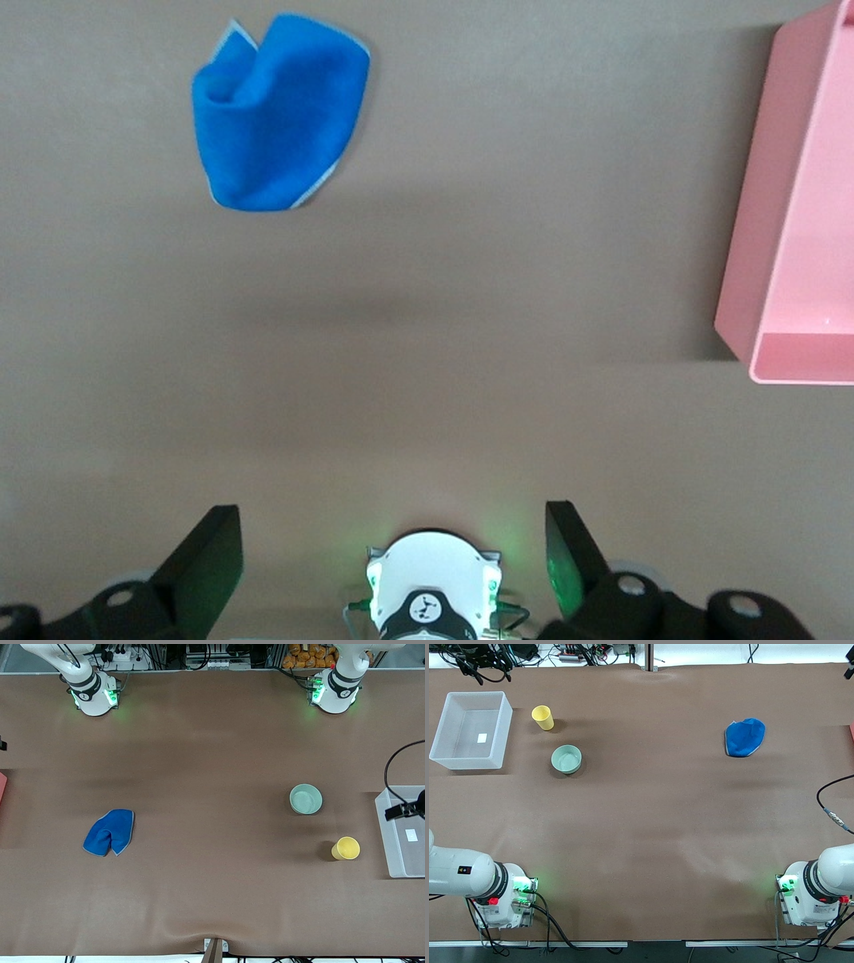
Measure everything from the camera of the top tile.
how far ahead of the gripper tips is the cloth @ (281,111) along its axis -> 33.2 cm
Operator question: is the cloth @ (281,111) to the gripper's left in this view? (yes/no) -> yes
